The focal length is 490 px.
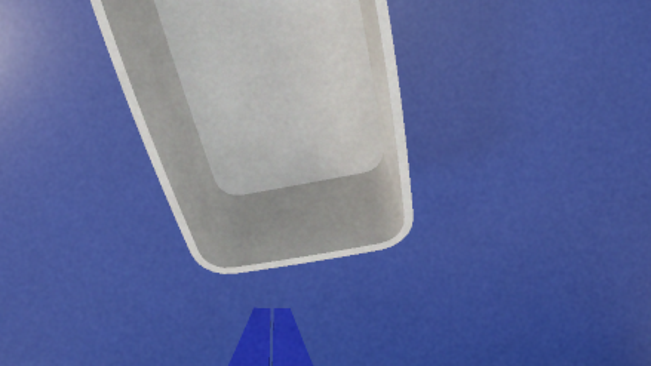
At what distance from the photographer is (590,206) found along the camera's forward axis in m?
0.390

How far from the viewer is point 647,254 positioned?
1.421 feet

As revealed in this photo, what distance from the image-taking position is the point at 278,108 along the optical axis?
319 mm

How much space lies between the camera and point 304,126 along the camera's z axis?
0.327m

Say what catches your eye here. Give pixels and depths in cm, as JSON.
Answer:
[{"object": "bin", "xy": [258, 73], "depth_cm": 30.4}]

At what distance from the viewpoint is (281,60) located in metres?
0.300

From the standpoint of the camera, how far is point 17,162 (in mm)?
330

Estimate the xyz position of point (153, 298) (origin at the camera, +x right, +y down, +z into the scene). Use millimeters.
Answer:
(-155, 107, 417)

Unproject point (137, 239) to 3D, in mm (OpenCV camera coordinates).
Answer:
(-153, 47, 378)

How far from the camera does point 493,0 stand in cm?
28.8

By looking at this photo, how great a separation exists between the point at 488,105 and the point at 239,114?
0.173 m

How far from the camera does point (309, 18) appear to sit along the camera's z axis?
0.286m
